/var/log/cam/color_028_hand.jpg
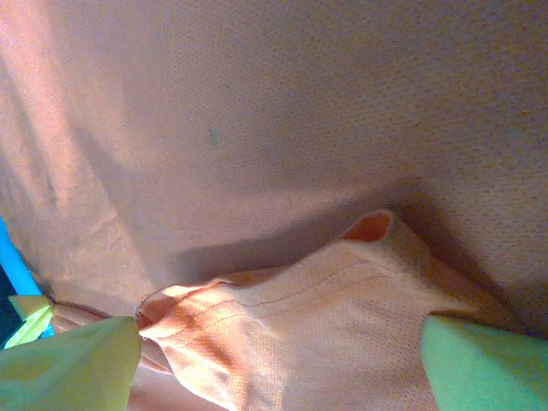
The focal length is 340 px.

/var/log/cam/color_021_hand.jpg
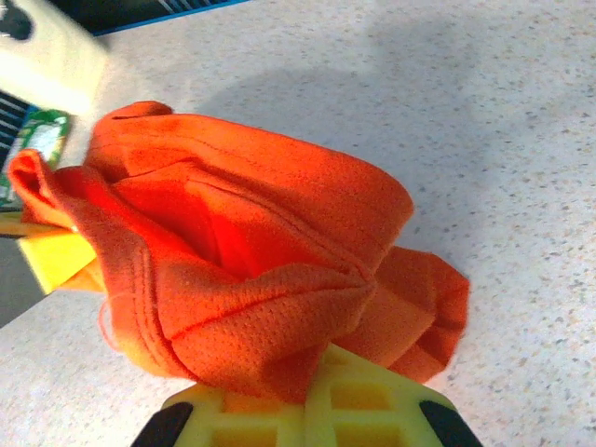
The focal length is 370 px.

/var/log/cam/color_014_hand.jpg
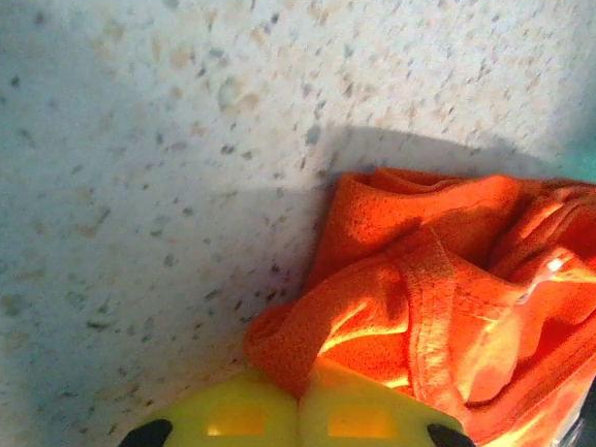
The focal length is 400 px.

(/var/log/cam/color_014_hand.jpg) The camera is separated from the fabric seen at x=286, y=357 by 79 mm.
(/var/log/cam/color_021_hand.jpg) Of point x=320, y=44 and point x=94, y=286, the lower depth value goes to point x=94, y=286.
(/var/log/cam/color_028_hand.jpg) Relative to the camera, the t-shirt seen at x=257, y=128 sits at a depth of 102 mm.
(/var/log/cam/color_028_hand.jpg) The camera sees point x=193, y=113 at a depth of 117 mm.
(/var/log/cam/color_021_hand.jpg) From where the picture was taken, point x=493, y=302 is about 234 mm away.
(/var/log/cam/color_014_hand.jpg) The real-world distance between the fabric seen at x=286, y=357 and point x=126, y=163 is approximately 46 mm.
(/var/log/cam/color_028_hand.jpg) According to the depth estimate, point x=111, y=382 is 80 mm from the camera.
